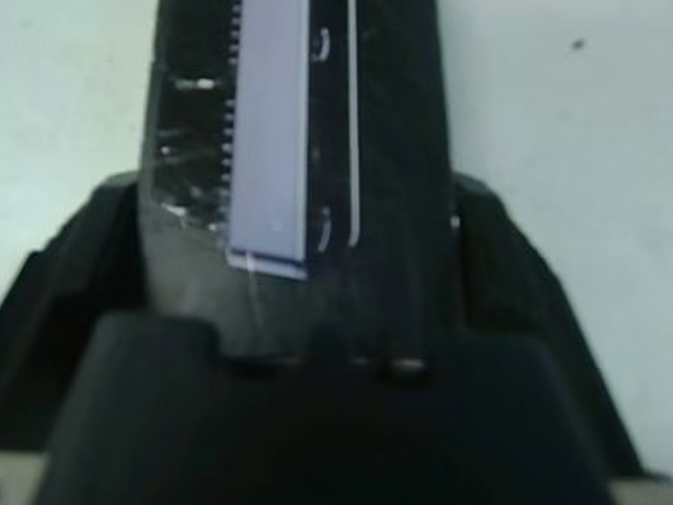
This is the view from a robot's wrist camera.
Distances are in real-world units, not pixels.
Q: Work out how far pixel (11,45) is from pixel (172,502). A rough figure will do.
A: Measured point to point, pixel (11,45) and pixel (172,502) are 14 cm apart.
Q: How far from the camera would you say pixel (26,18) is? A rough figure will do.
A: Relative to the camera, pixel (26,18) sits at a depth of 13 cm.
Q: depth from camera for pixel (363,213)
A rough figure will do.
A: The depth of pixel (363,213) is 10 cm.
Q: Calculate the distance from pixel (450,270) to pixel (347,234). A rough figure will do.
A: The Euclidean distance from pixel (450,270) to pixel (347,234) measures 2 cm.
